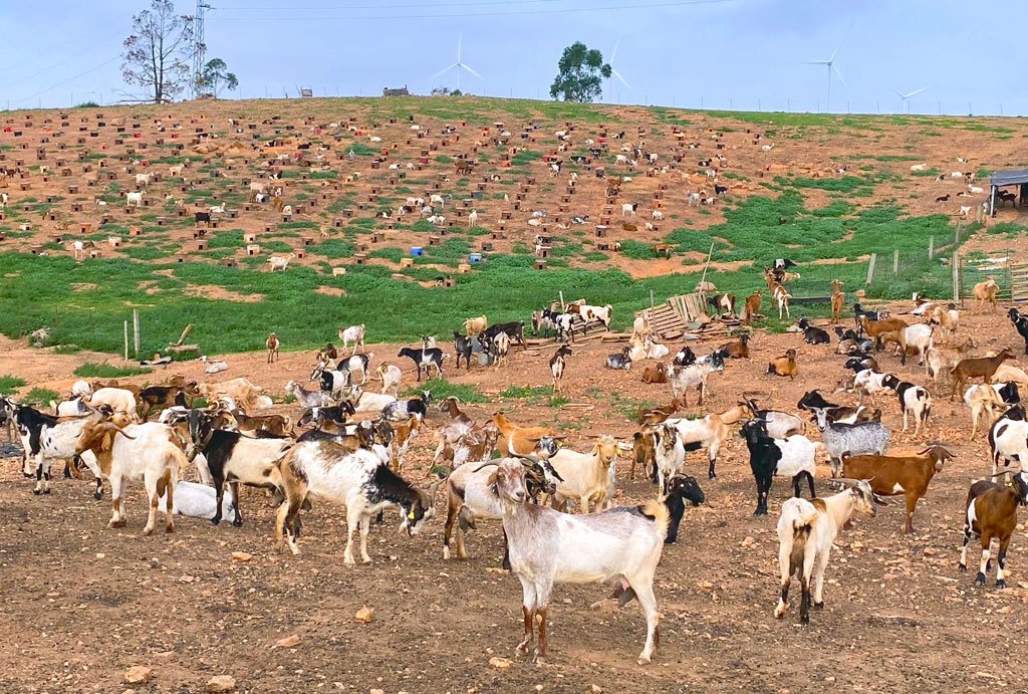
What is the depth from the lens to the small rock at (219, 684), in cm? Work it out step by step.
Edge pixels: (205, 684), (236, 684)
Actual span across the view ≈ 23.9 cm
Span in the image = 236 - 205 = 31 px
Focal length ≈ 1020 px
Depth = focal length * actual span / span in the image = 1020 * 23.9 / 31 = 786.4 cm
